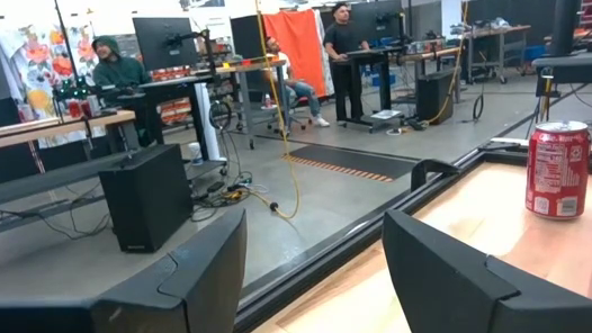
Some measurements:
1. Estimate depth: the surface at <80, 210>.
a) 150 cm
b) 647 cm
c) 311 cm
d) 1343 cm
c)
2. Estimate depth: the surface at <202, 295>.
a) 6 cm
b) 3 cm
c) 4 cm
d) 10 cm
a)
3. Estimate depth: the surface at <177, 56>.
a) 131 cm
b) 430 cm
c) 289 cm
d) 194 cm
c)
